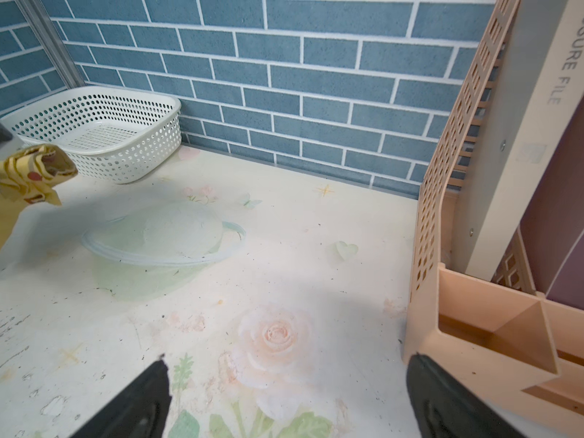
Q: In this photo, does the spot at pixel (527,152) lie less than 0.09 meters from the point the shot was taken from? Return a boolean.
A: False
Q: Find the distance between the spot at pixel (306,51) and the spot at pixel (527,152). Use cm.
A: Approx. 35.2 centimeters.
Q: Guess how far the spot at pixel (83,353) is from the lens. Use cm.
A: Approx. 28.7 centimeters.
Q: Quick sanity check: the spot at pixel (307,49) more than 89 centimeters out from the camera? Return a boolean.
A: False
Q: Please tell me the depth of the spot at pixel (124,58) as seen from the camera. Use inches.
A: Approx. 22.5 inches.
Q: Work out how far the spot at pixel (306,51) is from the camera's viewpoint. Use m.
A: Approx. 0.415 meters.
